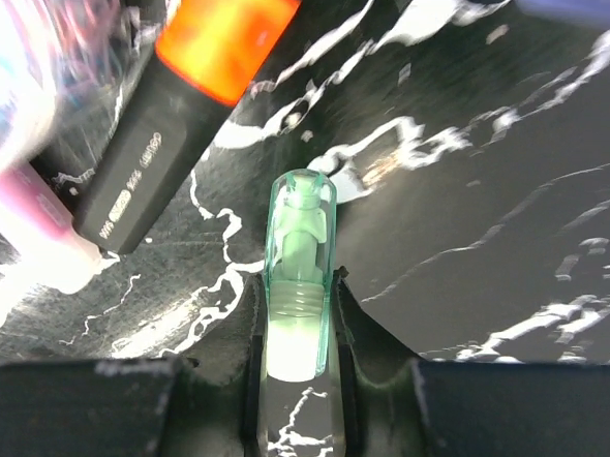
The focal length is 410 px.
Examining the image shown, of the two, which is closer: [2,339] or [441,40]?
[441,40]

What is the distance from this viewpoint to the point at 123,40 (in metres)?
0.12

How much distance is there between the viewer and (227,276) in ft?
0.55

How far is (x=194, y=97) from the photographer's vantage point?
11.4 centimetres

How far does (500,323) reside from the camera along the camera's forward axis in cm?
18.6

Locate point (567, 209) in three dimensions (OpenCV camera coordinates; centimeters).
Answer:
(10.2, -0.7, 15.5)

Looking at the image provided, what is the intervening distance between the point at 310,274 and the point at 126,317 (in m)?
0.10

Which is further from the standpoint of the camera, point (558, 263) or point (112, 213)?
point (558, 263)

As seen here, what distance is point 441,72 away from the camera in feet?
0.42

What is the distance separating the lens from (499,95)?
13.2 centimetres

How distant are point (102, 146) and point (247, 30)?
0.07 metres

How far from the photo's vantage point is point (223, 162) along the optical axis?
0.14 meters

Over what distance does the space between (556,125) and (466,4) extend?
53 millimetres

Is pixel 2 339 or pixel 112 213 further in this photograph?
pixel 2 339

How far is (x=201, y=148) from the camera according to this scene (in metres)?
0.13

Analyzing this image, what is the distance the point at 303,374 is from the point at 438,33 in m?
0.12

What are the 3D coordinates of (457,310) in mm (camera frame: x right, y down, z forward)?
(69, 37, 182)
